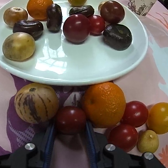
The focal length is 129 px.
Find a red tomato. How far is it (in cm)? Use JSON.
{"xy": [70, 120], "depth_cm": 10.9}
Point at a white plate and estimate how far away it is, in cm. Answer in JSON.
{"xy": [69, 74], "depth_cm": 15.0}
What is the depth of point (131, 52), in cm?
16.5
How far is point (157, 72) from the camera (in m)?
0.172
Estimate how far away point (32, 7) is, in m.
0.169
